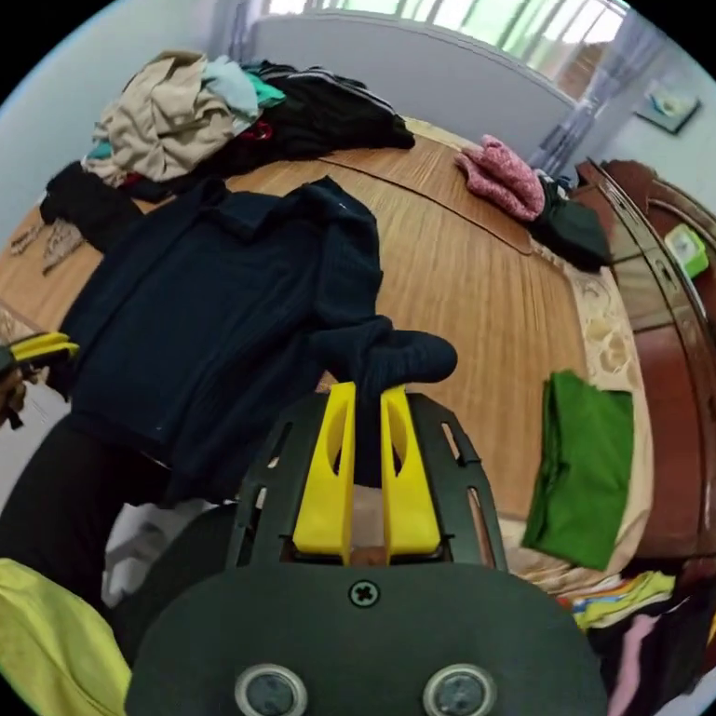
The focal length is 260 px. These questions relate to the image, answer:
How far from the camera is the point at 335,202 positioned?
1.486 feet

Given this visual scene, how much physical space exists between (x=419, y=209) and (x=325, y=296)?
441 mm

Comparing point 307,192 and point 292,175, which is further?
point 292,175

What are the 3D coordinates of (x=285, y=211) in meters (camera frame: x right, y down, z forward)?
(-0.147, -0.300, 0.478)

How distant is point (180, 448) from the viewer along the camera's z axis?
29.7 cm

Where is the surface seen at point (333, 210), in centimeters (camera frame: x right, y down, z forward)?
(-4.6, -27.8, 45.0)

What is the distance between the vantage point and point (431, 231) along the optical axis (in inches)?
24.03

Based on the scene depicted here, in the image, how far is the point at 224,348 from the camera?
1.200 feet

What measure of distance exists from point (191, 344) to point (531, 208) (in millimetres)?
1057

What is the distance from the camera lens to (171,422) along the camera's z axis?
0.996ft

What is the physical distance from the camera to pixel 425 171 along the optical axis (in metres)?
0.767

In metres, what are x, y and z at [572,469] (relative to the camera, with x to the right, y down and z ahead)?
(0.400, 0.193, 0.348)

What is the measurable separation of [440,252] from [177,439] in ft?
2.105

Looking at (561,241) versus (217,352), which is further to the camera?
(561,241)

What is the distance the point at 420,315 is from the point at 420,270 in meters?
0.121

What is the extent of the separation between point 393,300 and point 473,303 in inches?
7.56

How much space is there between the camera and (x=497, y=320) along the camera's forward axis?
529 mm

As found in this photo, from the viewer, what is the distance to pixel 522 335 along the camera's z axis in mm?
531

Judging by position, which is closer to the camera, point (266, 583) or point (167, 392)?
point (266, 583)

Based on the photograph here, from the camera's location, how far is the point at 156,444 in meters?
0.299

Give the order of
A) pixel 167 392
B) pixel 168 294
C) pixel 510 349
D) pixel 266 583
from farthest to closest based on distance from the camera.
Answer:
1. pixel 510 349
2. pixel 168 294
3. pixel 167 392
4. pixel 266 583

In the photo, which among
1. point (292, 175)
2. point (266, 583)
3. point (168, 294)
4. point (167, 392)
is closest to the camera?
point (266, 583)

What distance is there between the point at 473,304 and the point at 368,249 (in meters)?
0.254
